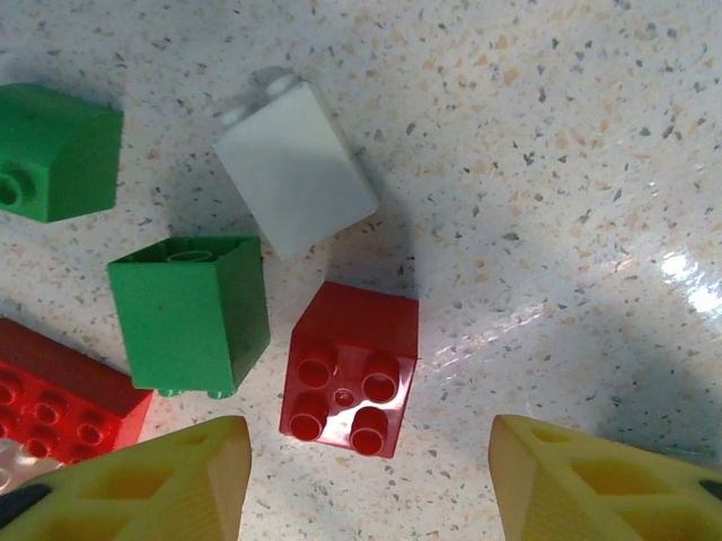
A string stretched from the red two-by-two lego seen at (348, 367) to the speckled table seen at (542, 169) would measure 3.1 in.
Looking through the camera, the white brick seen at (296, 169) is about 4.7 in away.
From the lens, the red two-by-two lego seen at (348, 367) is about 4.5 in away.
The distance separating point (81, 457) and the white brick seen at (296, 169) is roughly 5.0 in.
Relative to the camera, the green brick seen at (193, 310) sits at a depth of 4.6 in.
The speckled table seen at (542, 169) sits 5.0 in from the camera.
In this photo, of point (202, 328) and point (81, 457), the one closer to the camera is point (202, 328).
Point (343, 196) lies at roughly 4.7 in from the camera.
